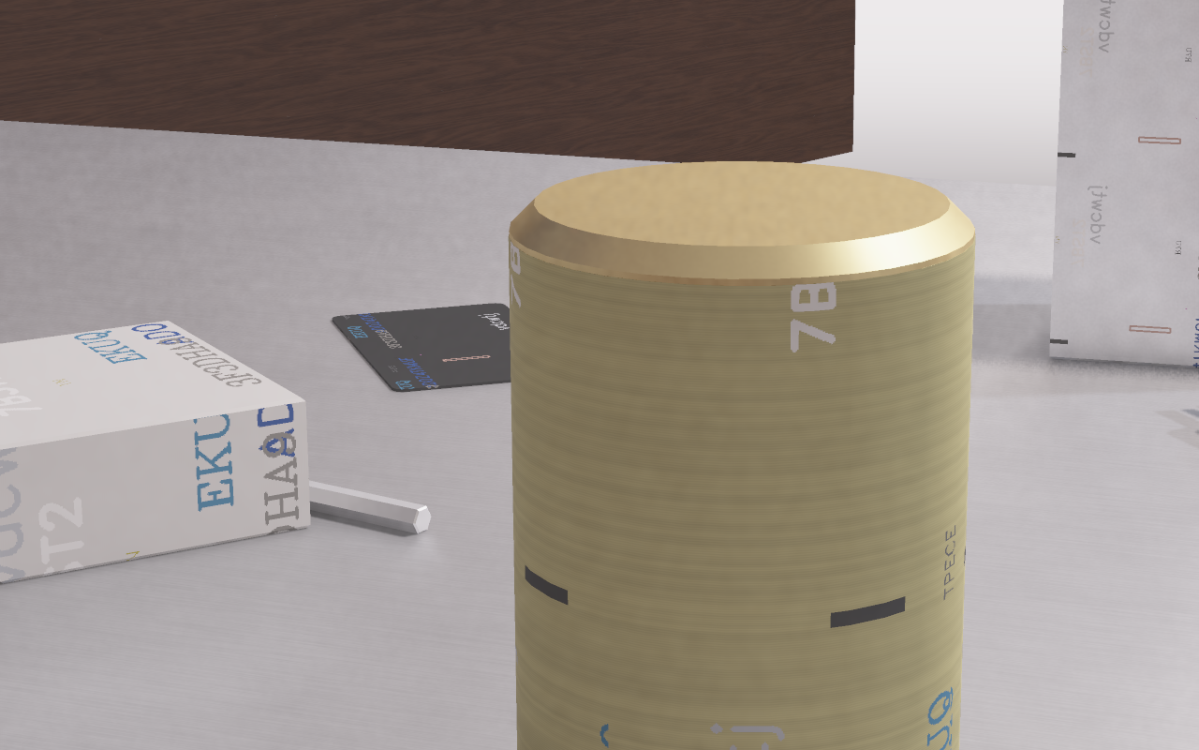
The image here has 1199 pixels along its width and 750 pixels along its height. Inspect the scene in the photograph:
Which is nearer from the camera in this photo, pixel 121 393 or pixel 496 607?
pixel 496 607

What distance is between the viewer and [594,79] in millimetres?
5392

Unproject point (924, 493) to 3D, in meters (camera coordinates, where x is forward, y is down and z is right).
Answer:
(0.402, 0.018, 0.050)

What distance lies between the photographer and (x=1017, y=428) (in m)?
0.67

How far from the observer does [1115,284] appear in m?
0.73

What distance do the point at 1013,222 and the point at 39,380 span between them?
41.4 cm

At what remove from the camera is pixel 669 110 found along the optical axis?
5575 mm

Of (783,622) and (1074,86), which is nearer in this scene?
(783,622)

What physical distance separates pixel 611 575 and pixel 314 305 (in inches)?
16.54

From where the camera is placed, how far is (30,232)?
91.2 centimetres

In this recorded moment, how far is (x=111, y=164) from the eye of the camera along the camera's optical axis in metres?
1.03

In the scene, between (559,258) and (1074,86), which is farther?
(1074,86)

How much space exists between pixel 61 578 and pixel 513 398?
18.9cm

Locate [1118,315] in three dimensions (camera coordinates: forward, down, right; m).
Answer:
(0.730, -0.017, 0.145)

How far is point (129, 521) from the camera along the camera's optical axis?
0.58 m

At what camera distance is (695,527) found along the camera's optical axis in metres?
0.39

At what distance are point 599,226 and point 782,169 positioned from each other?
0.05 meters

